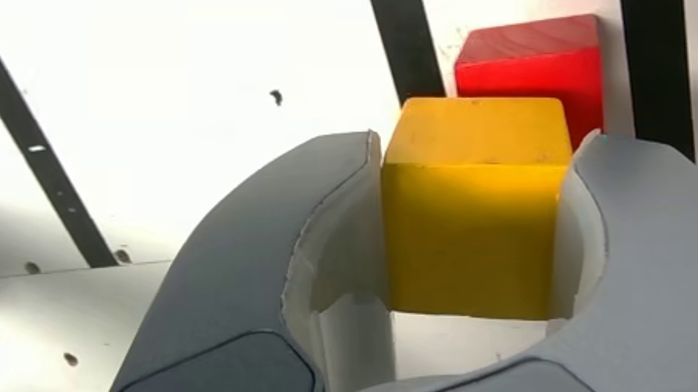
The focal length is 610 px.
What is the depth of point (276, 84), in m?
0.234
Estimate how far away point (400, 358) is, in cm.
29.0
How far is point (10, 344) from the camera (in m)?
0.371
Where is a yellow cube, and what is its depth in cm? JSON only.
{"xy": [472, 169], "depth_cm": 11.7}
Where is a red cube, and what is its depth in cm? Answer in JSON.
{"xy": [542, 58], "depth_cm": 16.5}
